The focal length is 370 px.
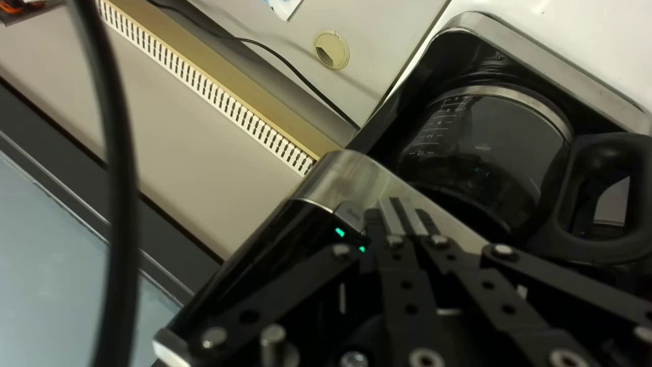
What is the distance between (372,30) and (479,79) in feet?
1.02

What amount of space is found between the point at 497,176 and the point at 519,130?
51 mm

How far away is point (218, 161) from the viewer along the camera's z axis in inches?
24.26

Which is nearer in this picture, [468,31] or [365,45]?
[468,31]

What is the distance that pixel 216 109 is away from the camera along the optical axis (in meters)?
0.66

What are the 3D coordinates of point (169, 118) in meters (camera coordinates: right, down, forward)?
(-0.267, -0.113, 0.630)

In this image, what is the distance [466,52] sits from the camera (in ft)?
1.04

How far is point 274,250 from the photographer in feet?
0.57

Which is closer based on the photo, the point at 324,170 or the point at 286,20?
the point at 324,170

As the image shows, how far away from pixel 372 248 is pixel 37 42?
73.2 centimetres

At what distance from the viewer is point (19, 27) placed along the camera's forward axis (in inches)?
24.16

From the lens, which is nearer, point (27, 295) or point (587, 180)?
point (587, 180)

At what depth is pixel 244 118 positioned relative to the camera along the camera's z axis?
0.62m

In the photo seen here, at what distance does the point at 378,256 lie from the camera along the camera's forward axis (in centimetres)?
12.1

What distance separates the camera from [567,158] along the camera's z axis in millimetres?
277

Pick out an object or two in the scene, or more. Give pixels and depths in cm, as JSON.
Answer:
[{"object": "grey button", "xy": [350, 215], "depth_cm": 17.7}]

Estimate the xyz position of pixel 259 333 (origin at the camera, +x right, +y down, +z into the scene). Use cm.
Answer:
(-1.6, 3.4, 8.7)

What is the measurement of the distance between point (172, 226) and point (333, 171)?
1.351ft
